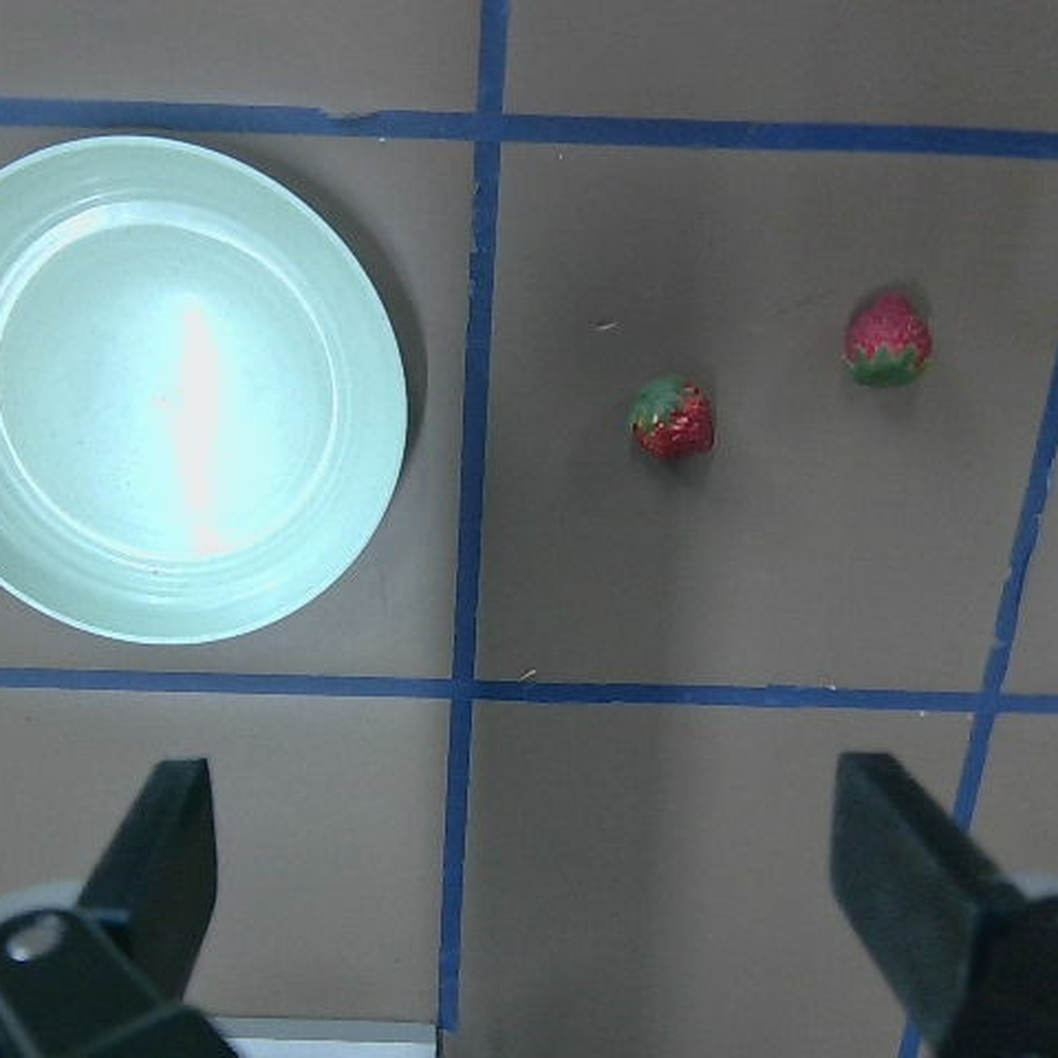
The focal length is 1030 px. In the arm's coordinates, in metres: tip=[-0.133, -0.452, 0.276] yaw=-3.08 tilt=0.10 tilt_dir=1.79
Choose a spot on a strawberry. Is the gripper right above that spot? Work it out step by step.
Strawberry: pixel (673, 413)
Spot straight below the gripper: (479, 417)
Offset right in the picture ~ 0.075 m
Offset up in the picture ~ 0.004 m
Picture right, in the arm's axes = (cos(yaw), sin(yaw)) = (cos(-3.08), sin(-3.08)) = (-0.998, -0.062)
Picture up, in the arm's axes = (-sin(yaw), cos(yaw)) = (0.062, -0.998)
Move = offset right * picture right + offset up * picture up = 0.075 * (-0.998, -0.062) + 0.004 * (0.062, -0.998) = (-0.075, -0.009) m
Goal = tip + move = (-0.133, -0.452) + (-0.075, -0.009) = (-0.208, -0.461) m
Distance to move = sqrt((-0.075)**2 + (-0.009)**2) = 0.076 m
Lined up (within 0.02 m)? 0.076 >= 0.02, so no
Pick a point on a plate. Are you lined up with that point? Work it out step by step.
Plate: pixel (148, 380)
Spot straight below the gripper: (479, 417)
Offset right in the picture ~ -0.133 m
Offset up in the picture ~ 0.018 m
Picture right, in the arm's axes = (cos(yaw), sin(yaw)) = (cos(-3.08), sin(-3.08)) = (-0.998, -0.062)
Picture up, in the arm's axes = (-sin(yaw), cos(yaw)) = (0.062, -0.998)
Move = offset right * picture right + offset up * picture up = -0.133 * (-0.998, -0.062) + 0.018 * (0.062, -0.998) = (0.134, -0.010) m
Goal = tip + move = (-0.133, -0.452) + (0.134, -0.010) = (0.001, -0.462) m
Distance to move = sqrt(0.134**2 + (-0.010)**2) = 0.134 m
Lined up (within 0.02 m)? 0.134 >= 0.02, so no
